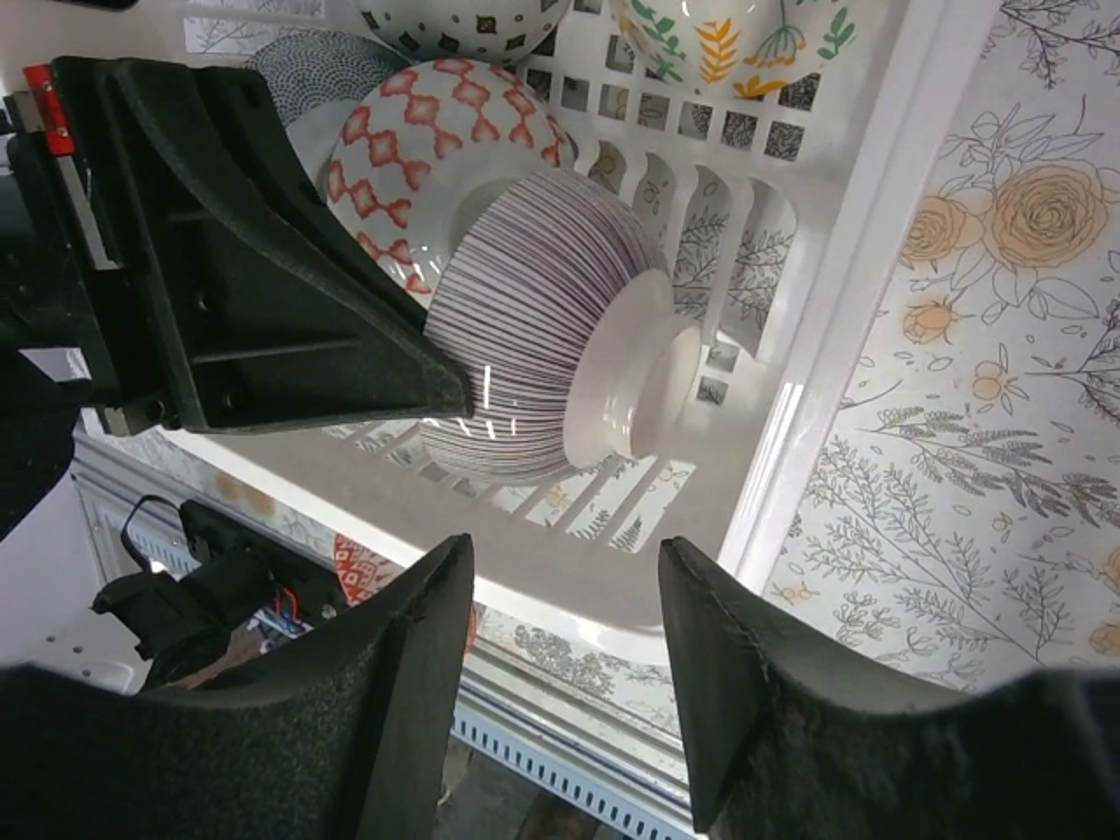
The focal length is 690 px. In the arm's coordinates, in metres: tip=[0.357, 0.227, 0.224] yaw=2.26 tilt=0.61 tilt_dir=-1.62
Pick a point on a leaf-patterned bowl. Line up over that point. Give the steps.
Leaf-patterned bowl: at (721, 48)
Spot straight below the gripper: (698, 368)
Error right in the picture ≈ -0.023 m (measured parallel to the ground, though from here the point appears right of the landing spot)
Error up in the picture ≈ 0.094 m
Picture right, in the arm's axes = (cos(yaw), sin(yaw)) = (cos(2.26), sin(2.26)) = (-0.636, 0.772)
Picture up, in the arm's axes = (-sin(yaw), cos(yaw)) = (-0.772, -0.636)
Move = error right × picture right + error up × picture up = -0.023 × (-0.636, 0.772) + 0.094 × (-0.772, -0.636) = (-0.058, -0.078) m
Target = tip + move = (0.357, 0.227) + (-0.058, -0.078) = (0.299, 0.149) m
Length of the move = √((-0.058)² + (-0.078)²) = 0.097 m
Lined up already (within 0.02 m)? 0.097 ≥ 0.02, so no
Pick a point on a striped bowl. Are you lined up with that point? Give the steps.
Striped bowl: at (578, 354)
Spot straight below the gripper: (698, 368)
Error right in the picture ≈ -0.023 m
Error up in the picture ≈ 0.014 m
Picture right, in the arm's axes = (cos(yaw), sin(yaw)) = (cos(2.26), sin(2.26)) = (-0.636, 0.772)
Picture up, in the arm's axes = (-sin(yaw), cos(yaw)) = (-0.772, -0.636)
Move = error right × picture right + error up × picture up = -0.023 × (-0.636, 0.772) + 0.014 × (-0.772, -0.636) = (0.004, -0.027) m
Target = tip + move = (0.357, 0.227) + (0.004, -0.027) = (0.361, 0.200) m
Length of the move = √(0.004² + (-0.027)²) = 0.027 m
Lined up (within 0.02 m)? 0.027 ≥ 0.02, so no
